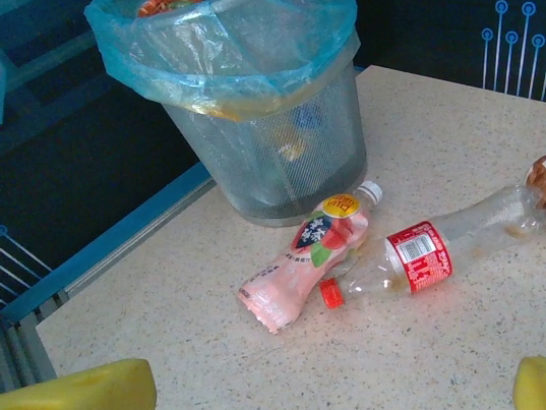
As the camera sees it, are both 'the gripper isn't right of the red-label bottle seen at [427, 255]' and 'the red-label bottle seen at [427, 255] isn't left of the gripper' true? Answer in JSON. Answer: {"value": "yes"}
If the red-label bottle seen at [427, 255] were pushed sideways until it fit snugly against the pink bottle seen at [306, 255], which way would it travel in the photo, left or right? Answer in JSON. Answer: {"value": "left"}
